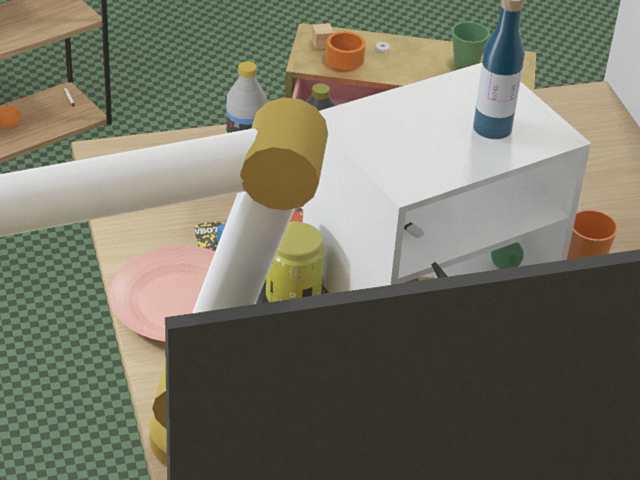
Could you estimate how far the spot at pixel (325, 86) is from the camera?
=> About 2.67 m from the camera.
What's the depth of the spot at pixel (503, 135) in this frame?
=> Maybe 2.29 m.
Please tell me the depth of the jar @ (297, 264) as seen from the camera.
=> 2.33 m, roughly.
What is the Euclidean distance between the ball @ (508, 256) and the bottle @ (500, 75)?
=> I get 0.36 m.
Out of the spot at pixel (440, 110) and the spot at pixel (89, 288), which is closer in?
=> The spot at pixel (440, 110) is nearer.
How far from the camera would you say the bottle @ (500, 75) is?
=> The depth is 2.21 m.
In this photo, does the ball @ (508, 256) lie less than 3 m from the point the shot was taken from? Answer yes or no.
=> yes
